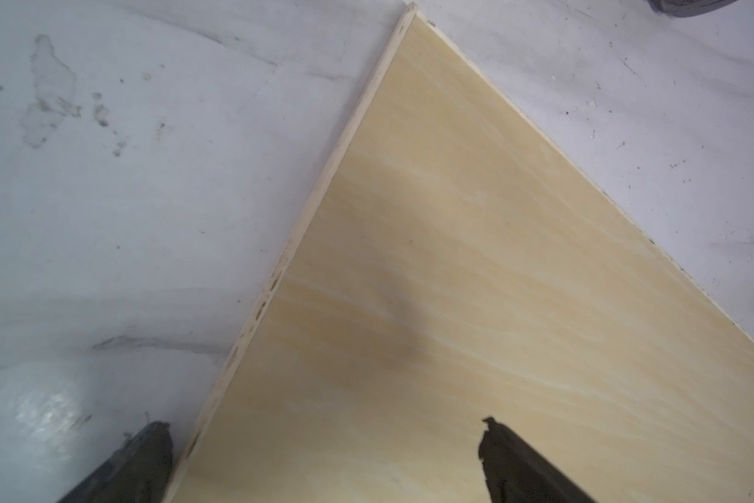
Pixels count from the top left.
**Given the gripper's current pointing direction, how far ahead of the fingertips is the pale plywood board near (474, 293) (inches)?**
2.0

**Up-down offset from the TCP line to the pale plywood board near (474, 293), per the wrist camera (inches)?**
up by 0.7

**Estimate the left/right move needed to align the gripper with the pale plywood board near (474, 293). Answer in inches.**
right by 2.3

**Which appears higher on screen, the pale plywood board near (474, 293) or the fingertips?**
the pale plywood board near (474, 293)

